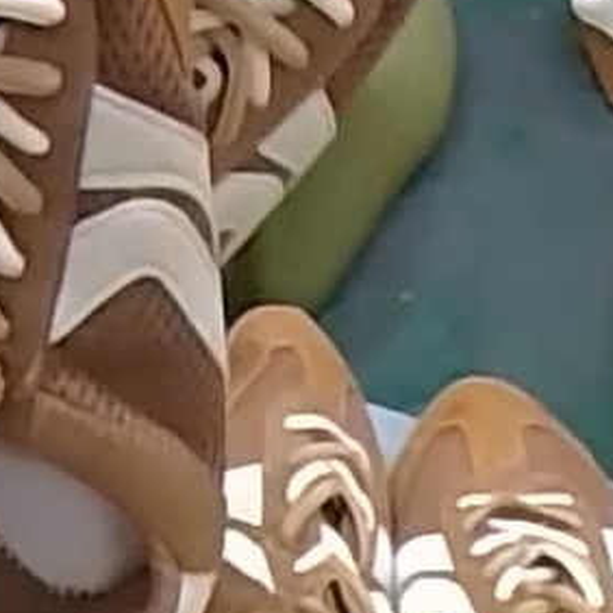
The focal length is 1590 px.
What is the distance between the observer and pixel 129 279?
1.077ft

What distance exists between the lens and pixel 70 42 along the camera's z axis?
30.1 cm

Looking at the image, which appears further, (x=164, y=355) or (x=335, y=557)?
(x=335, y=557)

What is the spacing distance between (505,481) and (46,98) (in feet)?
1.136

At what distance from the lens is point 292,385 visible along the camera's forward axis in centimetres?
57.6

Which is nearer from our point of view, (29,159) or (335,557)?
(29,159)

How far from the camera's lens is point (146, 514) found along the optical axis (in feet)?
1.168

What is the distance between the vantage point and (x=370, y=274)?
0.789 metres

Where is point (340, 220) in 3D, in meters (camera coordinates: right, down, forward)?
(0.017, -0.042, 0.784)

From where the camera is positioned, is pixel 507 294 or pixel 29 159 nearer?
pixel 29 159

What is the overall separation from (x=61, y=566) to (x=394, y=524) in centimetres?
18.7

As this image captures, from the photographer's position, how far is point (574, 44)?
91.6cm

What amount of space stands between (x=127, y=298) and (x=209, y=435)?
0.045 metres

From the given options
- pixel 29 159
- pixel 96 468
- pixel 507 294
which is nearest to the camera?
pixel 29 159

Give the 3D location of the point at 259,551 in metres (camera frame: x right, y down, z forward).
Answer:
(-0.016, 0.081, 0.534)

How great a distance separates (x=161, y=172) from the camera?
319mm

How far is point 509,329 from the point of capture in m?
0.755

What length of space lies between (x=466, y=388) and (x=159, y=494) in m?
0.311

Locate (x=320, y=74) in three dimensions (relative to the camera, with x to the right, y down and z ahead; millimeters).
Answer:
(3, -55, 378)

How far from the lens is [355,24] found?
0.371 m

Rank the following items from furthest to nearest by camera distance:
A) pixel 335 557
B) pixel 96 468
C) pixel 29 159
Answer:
pixel 335 557
pixel 96 468
pixel 29 159

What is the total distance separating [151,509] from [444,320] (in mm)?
421

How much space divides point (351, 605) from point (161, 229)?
227 millimetres
